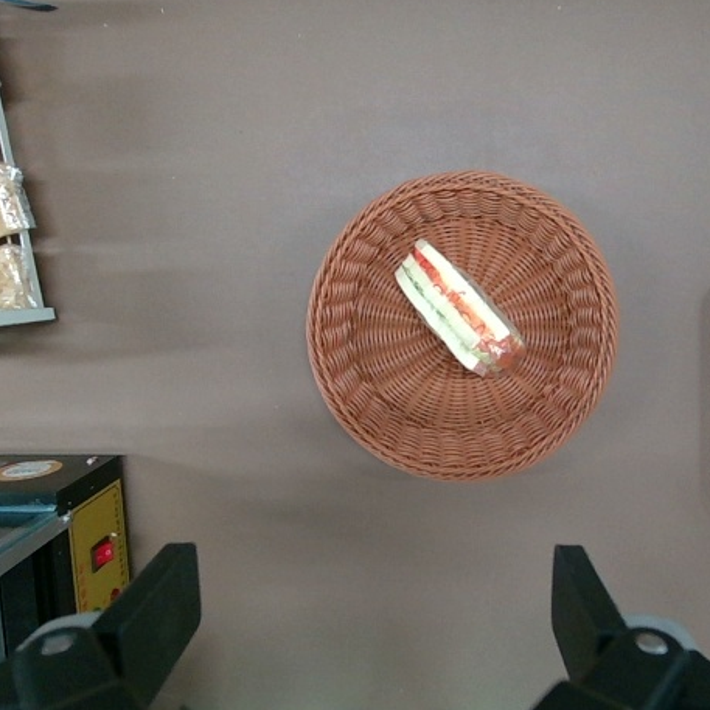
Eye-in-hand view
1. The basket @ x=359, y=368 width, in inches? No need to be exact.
11 inches, roughly.
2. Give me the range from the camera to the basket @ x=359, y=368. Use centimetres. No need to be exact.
I'd estimate 62 centimetres.
